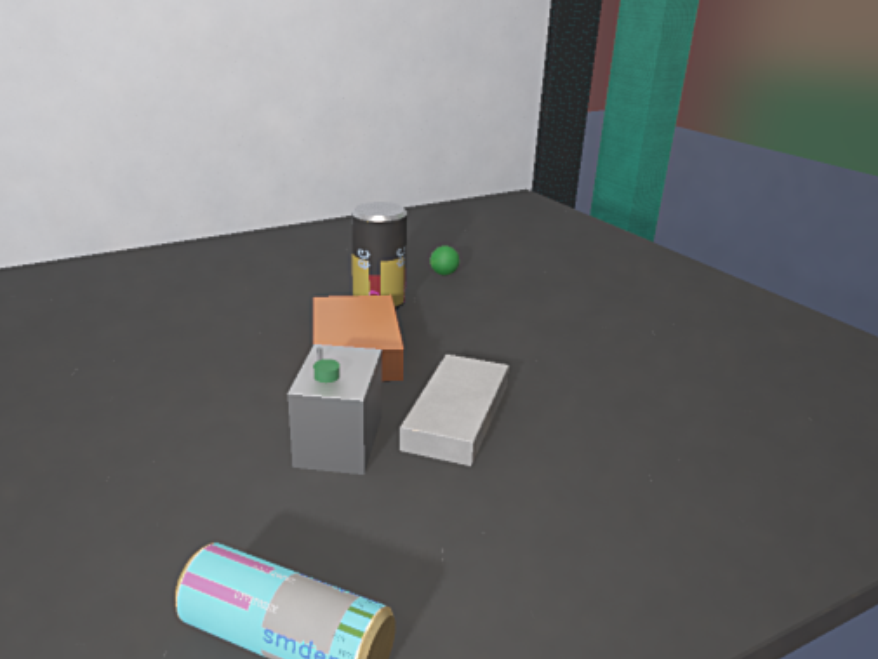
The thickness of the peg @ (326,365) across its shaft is 2.2cm.
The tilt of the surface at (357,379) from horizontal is 0°.
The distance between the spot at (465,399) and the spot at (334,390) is 14.2cm.
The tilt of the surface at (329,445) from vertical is 0°.
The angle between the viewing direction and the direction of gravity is 64°.
